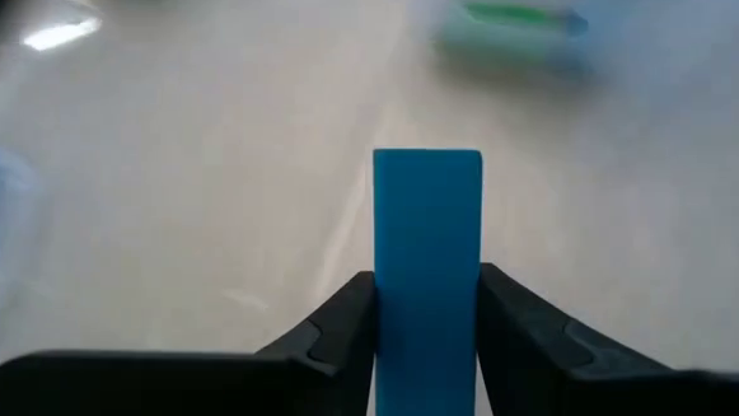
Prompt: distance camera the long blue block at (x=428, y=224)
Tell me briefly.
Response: 0.10 m from the camera.

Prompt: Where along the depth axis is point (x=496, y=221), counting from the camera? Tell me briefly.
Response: Close to 0.23 m.

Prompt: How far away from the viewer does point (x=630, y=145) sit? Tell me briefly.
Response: About 0.23 m from the camera.

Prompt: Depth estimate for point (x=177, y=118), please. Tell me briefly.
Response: Depth: 0.27 m.

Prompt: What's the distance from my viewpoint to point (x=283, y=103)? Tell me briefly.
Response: 0.27 m.

